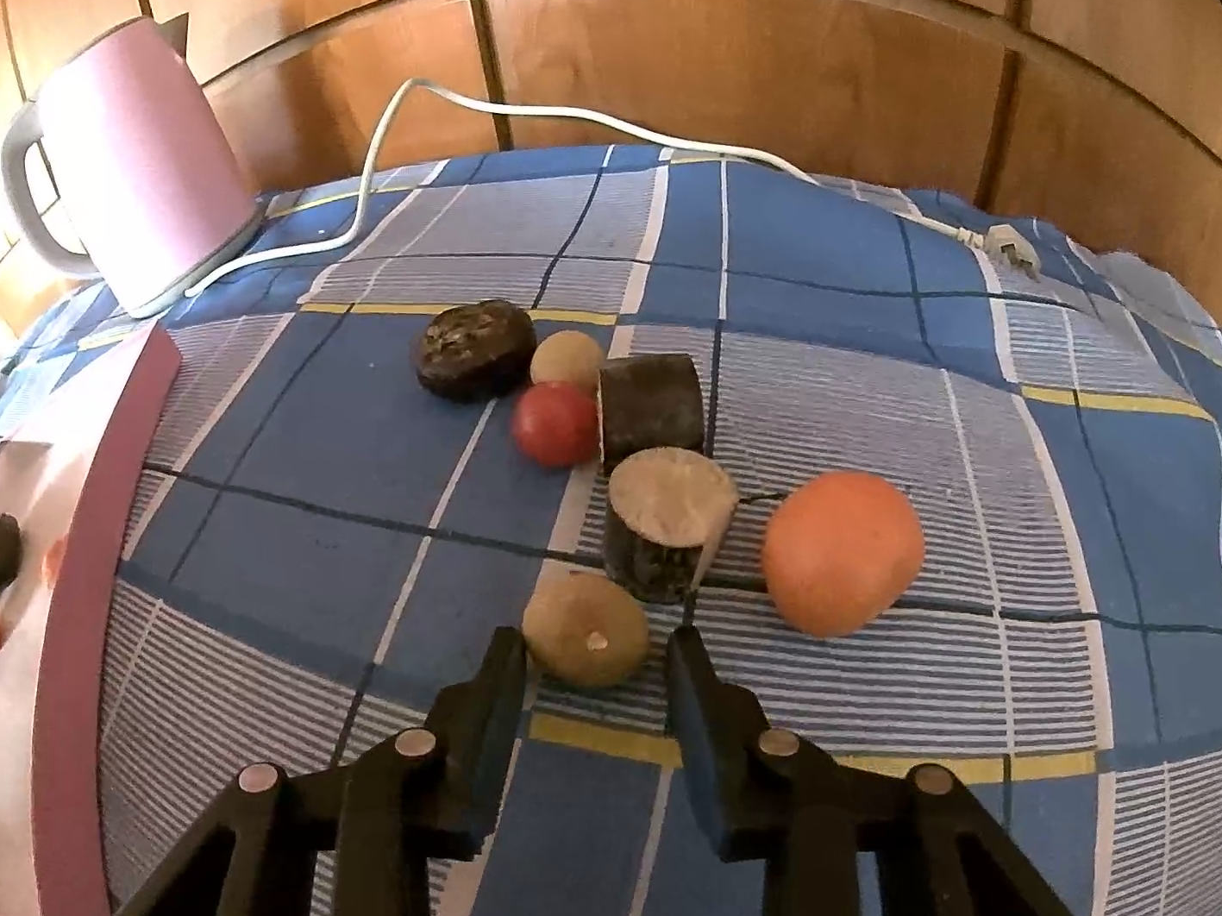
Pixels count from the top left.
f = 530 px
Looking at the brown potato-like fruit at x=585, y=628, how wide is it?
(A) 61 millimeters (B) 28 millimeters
(B) 28 millimeters
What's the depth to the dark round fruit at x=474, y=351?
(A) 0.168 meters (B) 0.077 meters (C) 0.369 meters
(A) 0.168 meters
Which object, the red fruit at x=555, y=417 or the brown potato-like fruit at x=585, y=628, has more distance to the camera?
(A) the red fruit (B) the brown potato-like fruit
(A) the red fruit
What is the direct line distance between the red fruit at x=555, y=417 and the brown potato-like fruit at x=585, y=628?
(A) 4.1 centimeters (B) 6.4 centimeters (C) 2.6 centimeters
(B) 6.4 centimeters
